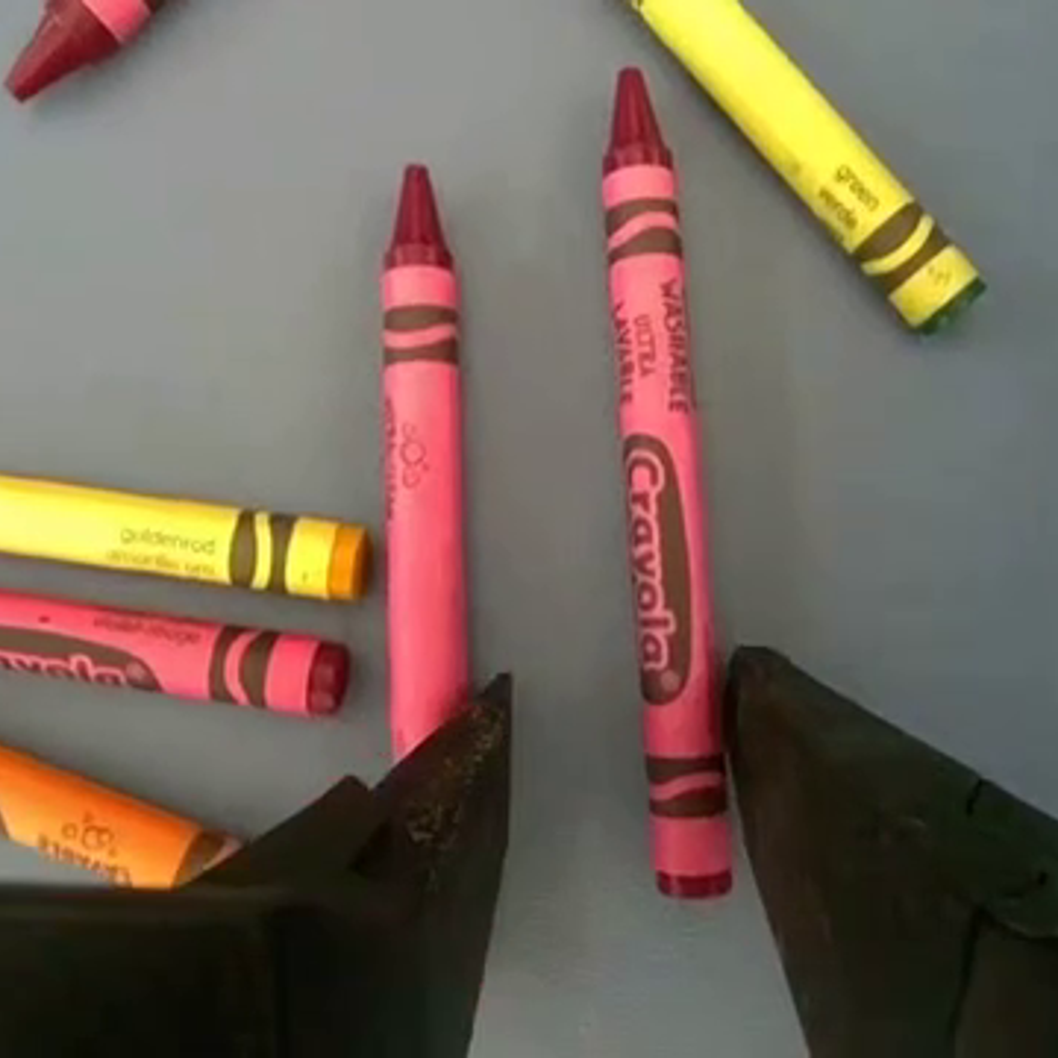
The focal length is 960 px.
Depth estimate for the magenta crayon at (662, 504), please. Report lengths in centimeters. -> 10.2 cm
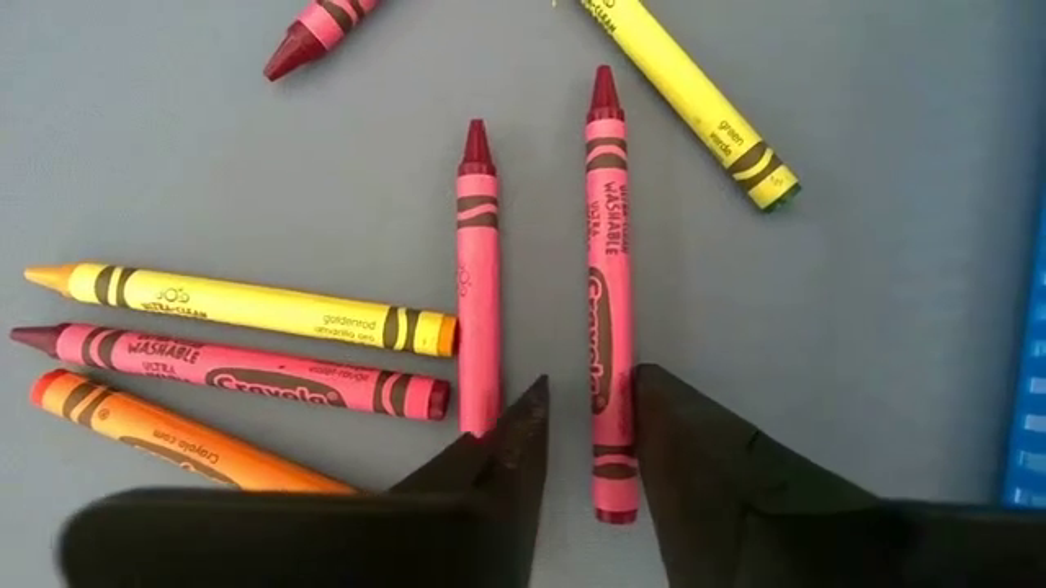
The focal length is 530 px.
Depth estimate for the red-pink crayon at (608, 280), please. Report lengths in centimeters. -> 10.2 cm
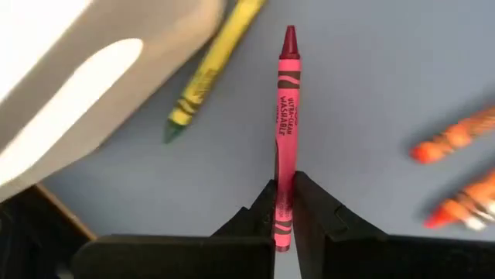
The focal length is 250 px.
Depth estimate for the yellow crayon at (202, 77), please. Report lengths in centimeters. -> 11.2 cm
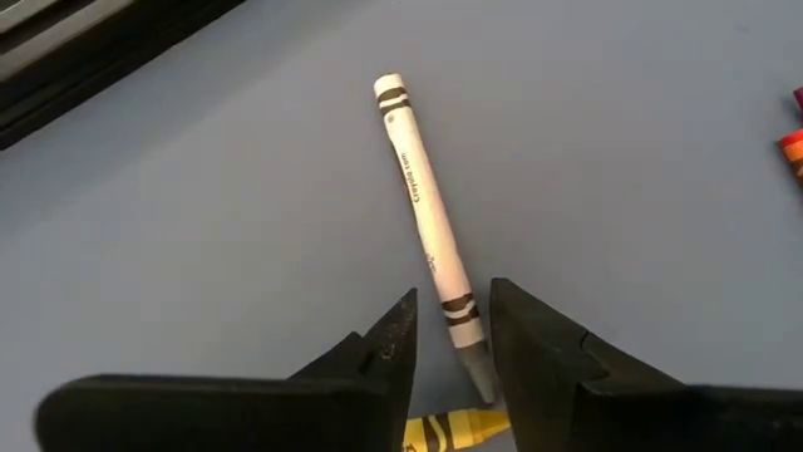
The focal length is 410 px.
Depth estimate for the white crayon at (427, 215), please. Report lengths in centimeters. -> 11.0 cm
